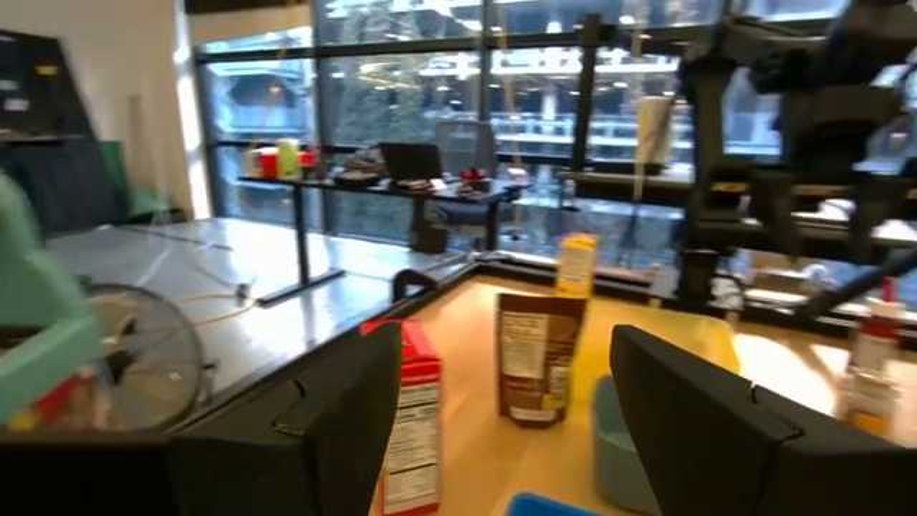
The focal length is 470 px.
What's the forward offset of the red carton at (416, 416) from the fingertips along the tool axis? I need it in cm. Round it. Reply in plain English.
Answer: Along where the gripper points, the separation between its tips and the red carton at (416, 416) is 14 centimeters.
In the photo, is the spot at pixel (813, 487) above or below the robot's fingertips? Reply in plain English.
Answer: The spot at pixel (813, 487) appears below the robot's fingertips in the photo.
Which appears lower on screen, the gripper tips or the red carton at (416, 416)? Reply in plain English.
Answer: In the picture, the red carton at (416, 416) appears lower than the gripper tips.
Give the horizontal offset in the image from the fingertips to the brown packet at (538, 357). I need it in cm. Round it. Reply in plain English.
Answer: Lining my fingers up with the brown packet at (538, 357) takes a sideways move of 6 centimeters right.
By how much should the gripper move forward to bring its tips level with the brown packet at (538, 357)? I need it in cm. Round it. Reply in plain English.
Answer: Depth-wise, along the approach, the brown packet at (538, 357) lies in front of the fingers by 26 centimeters.
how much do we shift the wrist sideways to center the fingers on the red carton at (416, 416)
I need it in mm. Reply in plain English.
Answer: With respect to the gripper tips, the lateral displacement of the red carton at (416, 416) is 40 millimeters left.
